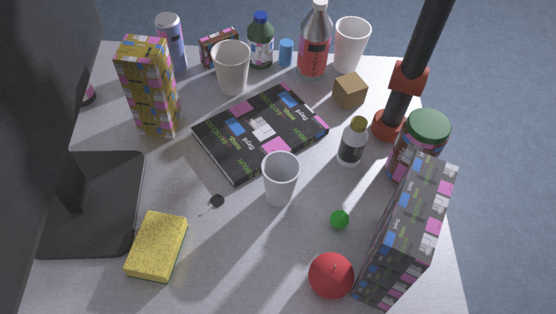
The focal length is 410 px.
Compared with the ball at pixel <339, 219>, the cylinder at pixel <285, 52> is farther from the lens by 23 cm.
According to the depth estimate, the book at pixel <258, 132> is 84 cm from the camera.
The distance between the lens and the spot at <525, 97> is 219 cm.
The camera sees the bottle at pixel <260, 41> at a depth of 91 cm.
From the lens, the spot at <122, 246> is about 70 cm away.
